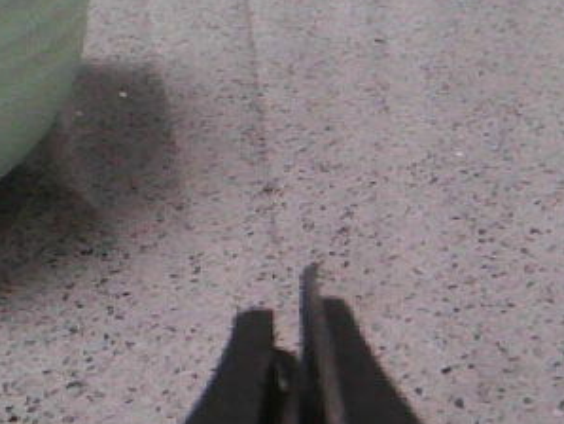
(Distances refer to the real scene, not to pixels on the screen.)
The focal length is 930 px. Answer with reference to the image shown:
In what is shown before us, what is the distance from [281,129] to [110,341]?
4.95 inches

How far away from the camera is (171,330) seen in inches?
10.07

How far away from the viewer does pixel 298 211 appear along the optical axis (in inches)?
11.84

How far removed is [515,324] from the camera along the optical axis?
245 mm

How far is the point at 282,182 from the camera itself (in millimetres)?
317

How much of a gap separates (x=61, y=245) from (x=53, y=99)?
0.046 m

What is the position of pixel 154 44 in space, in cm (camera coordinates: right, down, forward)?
(-6.1, -8.0, 44.0)

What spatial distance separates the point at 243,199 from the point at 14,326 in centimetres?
8.5

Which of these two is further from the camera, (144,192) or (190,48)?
(190,48)

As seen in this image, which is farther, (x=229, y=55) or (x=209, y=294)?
(x=229, y=55)

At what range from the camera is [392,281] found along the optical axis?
0.266m

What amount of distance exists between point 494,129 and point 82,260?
6.01 inches

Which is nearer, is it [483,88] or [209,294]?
[209,294]

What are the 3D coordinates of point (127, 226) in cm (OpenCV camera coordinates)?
(-5.0, 0.4, 30.2)

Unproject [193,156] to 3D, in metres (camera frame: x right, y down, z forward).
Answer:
(-0.032, -0.020, 0.340)

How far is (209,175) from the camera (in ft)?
1.071

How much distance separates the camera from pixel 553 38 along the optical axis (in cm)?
40.2

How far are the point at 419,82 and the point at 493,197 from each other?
9.3 centimetres

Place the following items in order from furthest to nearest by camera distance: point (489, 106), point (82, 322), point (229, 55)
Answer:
point (229, 55)
point (489, 106)
point (82, 322)

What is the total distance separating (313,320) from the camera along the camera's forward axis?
10.9cm

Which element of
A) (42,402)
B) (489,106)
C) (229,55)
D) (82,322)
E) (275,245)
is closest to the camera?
(42,402)

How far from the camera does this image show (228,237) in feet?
0.957

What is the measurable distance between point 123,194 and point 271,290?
7.9cm
